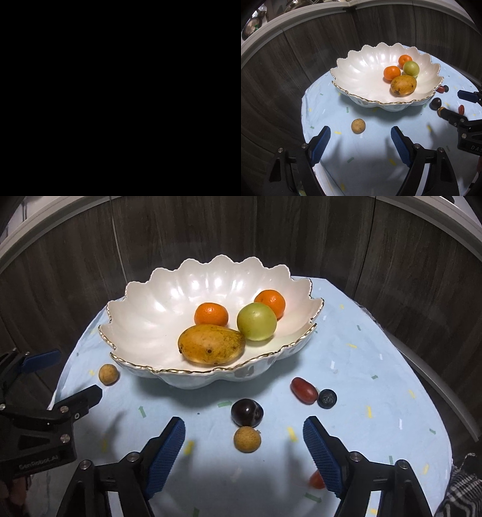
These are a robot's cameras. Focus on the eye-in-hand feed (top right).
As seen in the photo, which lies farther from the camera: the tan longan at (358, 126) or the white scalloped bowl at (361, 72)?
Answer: white scalloped bowl
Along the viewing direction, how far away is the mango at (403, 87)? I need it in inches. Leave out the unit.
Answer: 6.9
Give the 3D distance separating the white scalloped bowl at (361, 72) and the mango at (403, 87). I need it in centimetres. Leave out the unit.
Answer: 15.1
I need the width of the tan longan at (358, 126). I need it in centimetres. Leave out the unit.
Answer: 2.7
